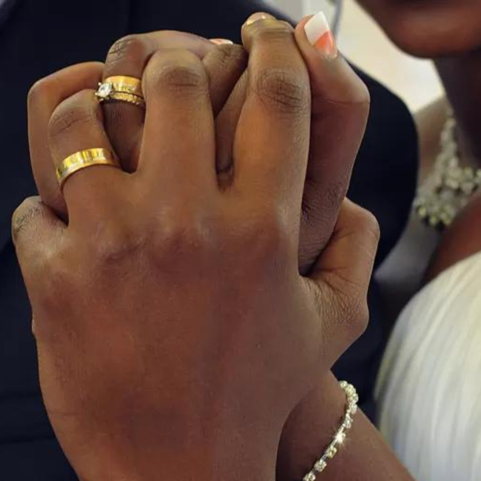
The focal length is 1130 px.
Depth comparison of the spot at pixel (x=478, y=407) and the spot at pixel (x=271, y=155): the farther is the spot at pixel (x=478, y=407).
In this image, the depth of the diamond engagement ring near (x=121, y=90) is roughly 41 centimetres.
The camera sees the spot at pixel (x=250, y=282) at a depth of 38 centimetres.
As the crow flies, the diamond engagement ring near (x=121, y=90) to the spot at pixel (x=168, y=298) is 8 centimetres.
In camera coordinates, the spot at pixel (x=168, y=298) has a depth of 38 centimetres.
